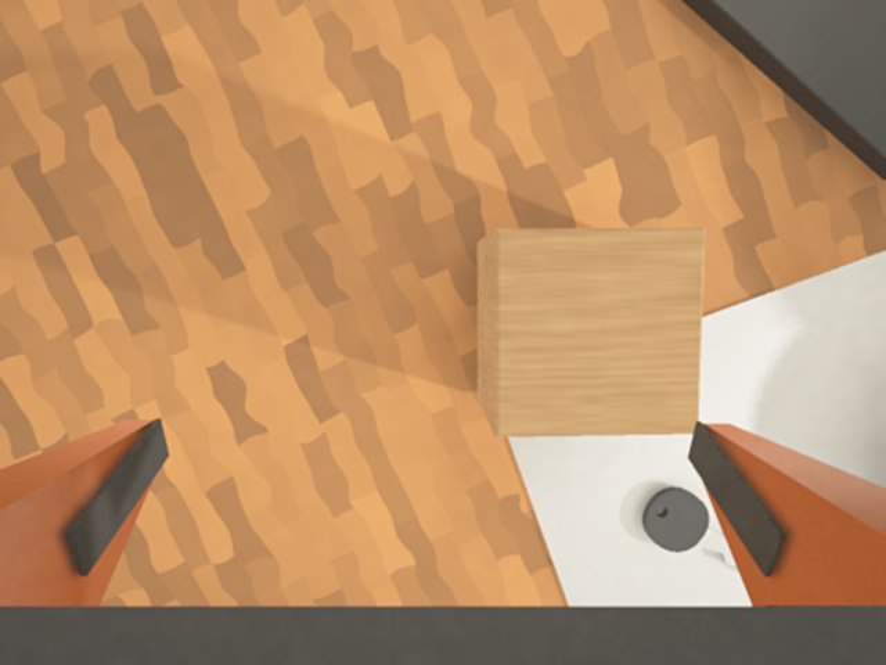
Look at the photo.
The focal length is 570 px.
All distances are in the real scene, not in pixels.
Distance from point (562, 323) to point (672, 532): 99mm
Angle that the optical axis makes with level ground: 85°
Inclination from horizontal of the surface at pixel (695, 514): 0°
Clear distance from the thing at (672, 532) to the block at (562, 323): 34mm
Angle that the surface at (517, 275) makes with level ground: 0°
